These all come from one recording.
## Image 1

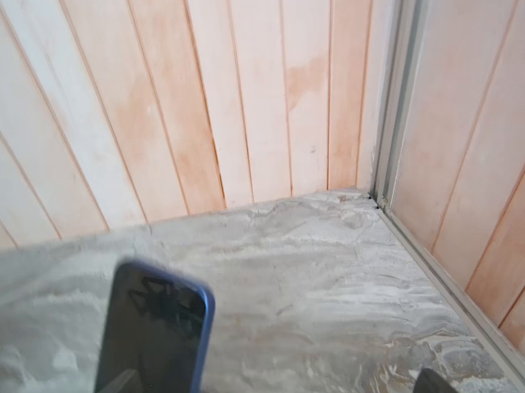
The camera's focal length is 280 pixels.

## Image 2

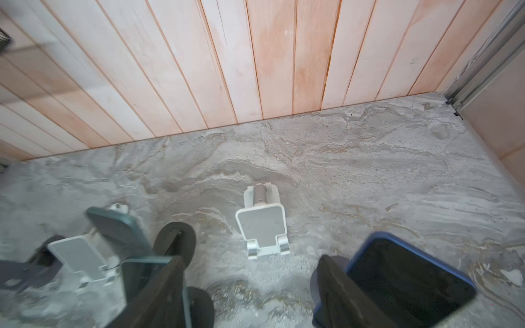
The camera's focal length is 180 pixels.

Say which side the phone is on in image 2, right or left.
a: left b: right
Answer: b: right
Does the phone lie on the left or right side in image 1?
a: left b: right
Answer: a: left
